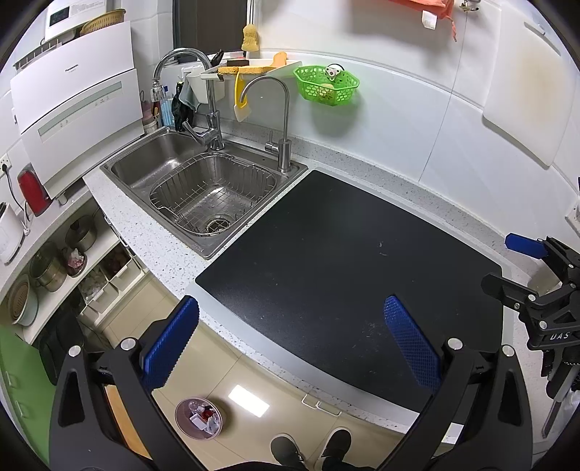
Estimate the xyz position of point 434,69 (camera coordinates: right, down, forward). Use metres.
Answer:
(0.321, -0.366, 0.310)

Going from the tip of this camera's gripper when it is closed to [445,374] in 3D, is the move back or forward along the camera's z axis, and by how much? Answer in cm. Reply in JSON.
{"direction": "back", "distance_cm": 8.1}

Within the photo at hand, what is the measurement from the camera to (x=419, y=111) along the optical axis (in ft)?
1.314

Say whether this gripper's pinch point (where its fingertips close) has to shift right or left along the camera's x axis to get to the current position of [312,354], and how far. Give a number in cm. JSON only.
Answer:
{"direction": "right", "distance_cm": 3.5}

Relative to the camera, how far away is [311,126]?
59.8 centimetres

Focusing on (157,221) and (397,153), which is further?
(397,153)

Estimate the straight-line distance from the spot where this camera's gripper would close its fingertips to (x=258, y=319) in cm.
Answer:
23.4

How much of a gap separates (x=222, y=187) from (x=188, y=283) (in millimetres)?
450

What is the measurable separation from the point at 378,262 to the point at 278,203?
26.1 cm

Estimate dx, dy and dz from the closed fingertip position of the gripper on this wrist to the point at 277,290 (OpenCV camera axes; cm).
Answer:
(-2.2, 6.0, 24.2)

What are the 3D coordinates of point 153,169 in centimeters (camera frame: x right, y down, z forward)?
(-62.3, -29.8, 85.0)

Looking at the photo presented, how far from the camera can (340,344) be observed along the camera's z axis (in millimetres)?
313

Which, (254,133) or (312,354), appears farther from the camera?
(254,133)

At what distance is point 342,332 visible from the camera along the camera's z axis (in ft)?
1.072

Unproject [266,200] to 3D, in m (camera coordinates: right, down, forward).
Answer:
(-0.054, -0.080, 0.518)

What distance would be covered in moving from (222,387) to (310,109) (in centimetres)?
121.7

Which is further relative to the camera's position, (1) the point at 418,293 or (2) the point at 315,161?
(2) the point at 315,161

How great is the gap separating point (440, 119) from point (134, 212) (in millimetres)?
794

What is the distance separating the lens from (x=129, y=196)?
0.521 m

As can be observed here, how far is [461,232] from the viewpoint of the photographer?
49.3 cm

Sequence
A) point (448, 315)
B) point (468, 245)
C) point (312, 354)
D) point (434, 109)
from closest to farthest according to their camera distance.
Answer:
point (312, 354) < point (448, 315) < point (434, 109) < point (468, 245)

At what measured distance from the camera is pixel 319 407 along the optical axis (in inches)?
31.96

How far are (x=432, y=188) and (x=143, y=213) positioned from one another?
0.759 m

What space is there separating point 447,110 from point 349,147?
299 millimetres

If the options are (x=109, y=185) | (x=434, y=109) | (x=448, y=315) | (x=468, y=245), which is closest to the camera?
(x=448, y=315)

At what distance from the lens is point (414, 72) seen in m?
0.345

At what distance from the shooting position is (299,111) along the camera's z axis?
0.584 meters
